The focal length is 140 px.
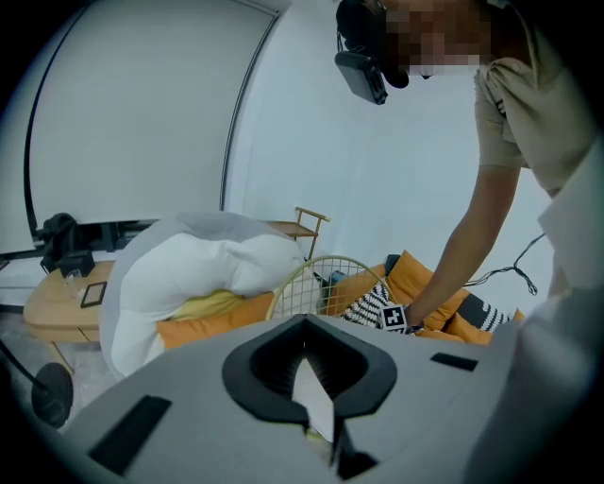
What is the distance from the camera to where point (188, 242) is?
0.297 meters

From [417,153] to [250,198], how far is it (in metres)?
1.338

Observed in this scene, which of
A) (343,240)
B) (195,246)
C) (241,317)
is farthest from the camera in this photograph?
(343,240)

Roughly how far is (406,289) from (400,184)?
2.671ft

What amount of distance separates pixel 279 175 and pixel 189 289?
3.085 feet

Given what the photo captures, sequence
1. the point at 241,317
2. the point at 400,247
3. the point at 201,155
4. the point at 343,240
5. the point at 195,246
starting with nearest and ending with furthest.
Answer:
the point at 195,246, the point at 241,317, the point at 201,155, the point at 400,247, the point at 343,240

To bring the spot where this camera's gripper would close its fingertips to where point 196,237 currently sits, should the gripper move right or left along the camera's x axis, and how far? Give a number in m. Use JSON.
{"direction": "left", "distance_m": 0.278}

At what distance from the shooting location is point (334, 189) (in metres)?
1.362

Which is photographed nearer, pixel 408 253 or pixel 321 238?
pixel 408 253

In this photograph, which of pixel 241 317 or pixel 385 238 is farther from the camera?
pixel 385 238

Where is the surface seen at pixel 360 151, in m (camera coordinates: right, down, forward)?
(0.576, -0.863, 1.173)

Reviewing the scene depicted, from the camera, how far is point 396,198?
3.346 ft

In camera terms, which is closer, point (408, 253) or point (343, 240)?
point (408, 253)

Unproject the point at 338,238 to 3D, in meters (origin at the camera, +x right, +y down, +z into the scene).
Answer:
(0.409, -0.034, 1.521)

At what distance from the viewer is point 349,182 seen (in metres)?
1.339

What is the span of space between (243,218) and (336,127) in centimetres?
121.5

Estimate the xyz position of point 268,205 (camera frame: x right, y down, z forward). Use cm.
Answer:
(-24.7, -27.8, 105.9)

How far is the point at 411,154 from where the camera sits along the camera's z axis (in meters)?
0.858

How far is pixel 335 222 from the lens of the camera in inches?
58.04

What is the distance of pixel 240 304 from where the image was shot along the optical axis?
431 mm

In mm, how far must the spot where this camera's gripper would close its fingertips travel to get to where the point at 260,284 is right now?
385

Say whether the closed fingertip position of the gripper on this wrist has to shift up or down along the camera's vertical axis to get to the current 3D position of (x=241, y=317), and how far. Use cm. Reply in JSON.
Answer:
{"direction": "down", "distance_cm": 18.2}

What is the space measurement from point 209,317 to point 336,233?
1.393m

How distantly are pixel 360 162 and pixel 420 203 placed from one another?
663mm

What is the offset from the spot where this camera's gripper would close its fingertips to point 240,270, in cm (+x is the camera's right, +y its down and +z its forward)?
(-18.9, 3.3, 29.2)

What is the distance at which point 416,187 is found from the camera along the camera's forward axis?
2.918 ft

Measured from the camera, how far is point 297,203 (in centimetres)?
119.7
